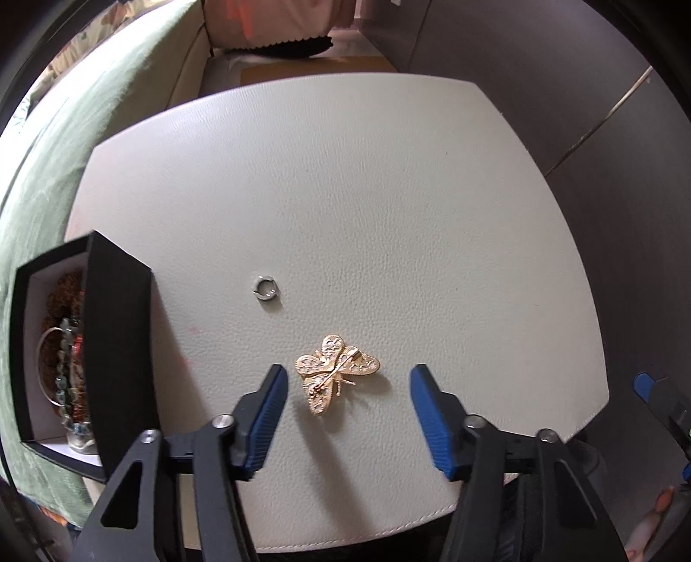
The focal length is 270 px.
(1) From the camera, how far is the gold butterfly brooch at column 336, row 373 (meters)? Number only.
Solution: 0.127
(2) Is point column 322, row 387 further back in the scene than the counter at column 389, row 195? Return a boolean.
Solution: false
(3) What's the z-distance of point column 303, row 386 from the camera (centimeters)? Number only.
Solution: 12.6
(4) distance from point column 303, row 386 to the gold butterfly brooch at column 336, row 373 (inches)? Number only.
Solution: 0.7
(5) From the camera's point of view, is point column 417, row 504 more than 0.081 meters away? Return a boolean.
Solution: true
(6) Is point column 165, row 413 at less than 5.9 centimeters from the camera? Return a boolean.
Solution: false
